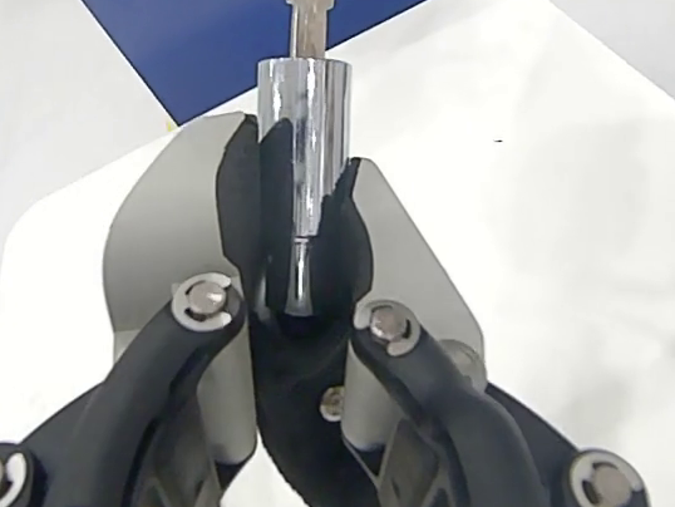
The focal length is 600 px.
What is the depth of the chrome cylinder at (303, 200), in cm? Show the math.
Physical span ≈ 5.1 cm
Edge pixels: (303, 58), (303, 315)
Span in pixels = 315 − 58 = 257 px
Depth = focal length × physical span / span in pixels = 600 × 5.1 / 257 = 11.9 cm
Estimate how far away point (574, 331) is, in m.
0.349
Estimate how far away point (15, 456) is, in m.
0.073
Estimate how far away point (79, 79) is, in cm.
215.9
